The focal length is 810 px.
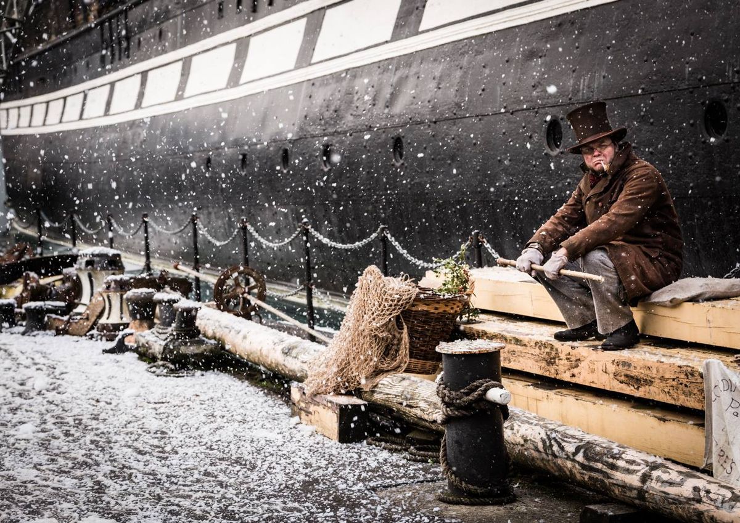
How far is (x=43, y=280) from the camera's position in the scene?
433 inches

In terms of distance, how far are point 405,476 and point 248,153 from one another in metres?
7.70

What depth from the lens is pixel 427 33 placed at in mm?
7527

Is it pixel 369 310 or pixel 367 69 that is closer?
pixel 369 310

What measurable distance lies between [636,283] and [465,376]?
3.09ft

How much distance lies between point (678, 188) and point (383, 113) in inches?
144

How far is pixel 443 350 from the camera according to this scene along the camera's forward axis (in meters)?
3.57

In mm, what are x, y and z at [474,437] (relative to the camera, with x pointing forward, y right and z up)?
(3506, 454, -766)

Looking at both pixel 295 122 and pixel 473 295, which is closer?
pixel 473 295

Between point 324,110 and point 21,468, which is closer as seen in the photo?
point 21,468

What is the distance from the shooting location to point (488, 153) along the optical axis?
6.68 m

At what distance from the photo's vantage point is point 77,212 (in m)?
18.6

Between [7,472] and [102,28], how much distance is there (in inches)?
564

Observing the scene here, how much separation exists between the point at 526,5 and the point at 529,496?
4108 mm

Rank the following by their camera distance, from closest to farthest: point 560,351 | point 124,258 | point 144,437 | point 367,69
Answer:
point 560,351
point 144,437
point 367,69
point 124,258

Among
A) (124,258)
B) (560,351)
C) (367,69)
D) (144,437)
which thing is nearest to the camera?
(560,351)

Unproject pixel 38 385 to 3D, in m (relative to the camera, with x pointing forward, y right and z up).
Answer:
(6.26, -2.57, -0.96)

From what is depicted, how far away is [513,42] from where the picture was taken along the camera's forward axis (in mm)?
6445

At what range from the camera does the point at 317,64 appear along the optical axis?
9.44m

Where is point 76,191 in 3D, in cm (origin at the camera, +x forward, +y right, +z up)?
(1853, -674, 160)

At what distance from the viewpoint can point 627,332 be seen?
12.5ft

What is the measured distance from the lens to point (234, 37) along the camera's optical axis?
11547mm

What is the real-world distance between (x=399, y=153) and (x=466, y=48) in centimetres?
138
